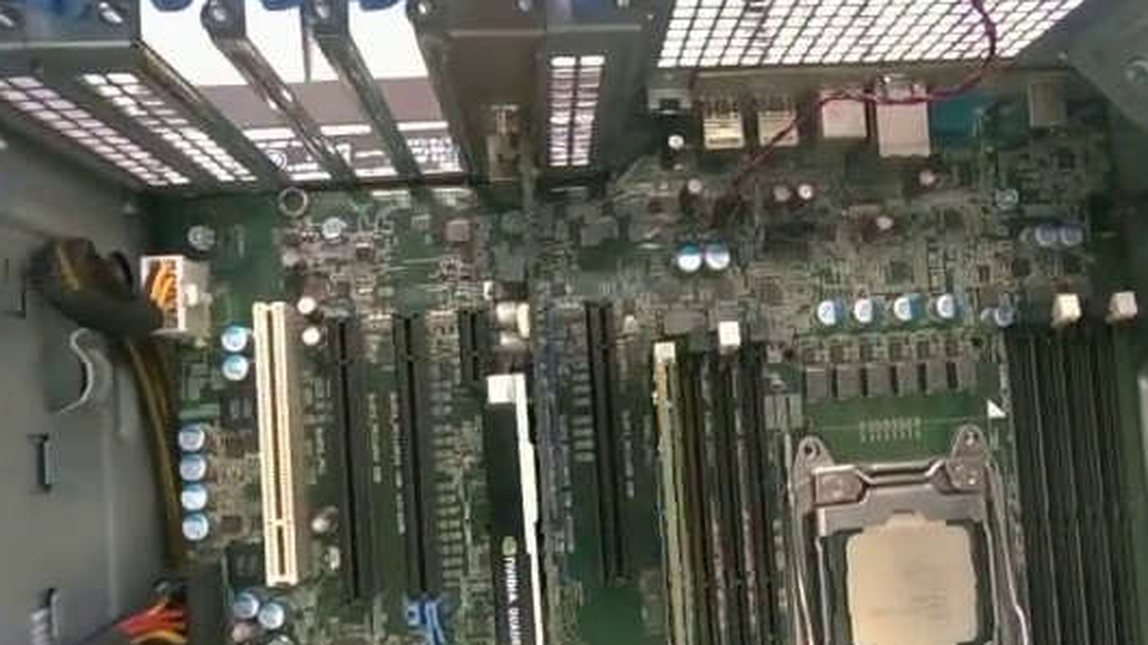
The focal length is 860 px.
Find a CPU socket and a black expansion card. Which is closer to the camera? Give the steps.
CPU socket: pixel (908, 591), depth ~ 28.1 cm
Black expansion card: pixel (515, 561), depth ~ 21.0 cm
Comparison: 21.0 < 28.1
Closer: black expansion card
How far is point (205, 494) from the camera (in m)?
0.26
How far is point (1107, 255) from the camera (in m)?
0.30
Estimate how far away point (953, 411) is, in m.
0.29
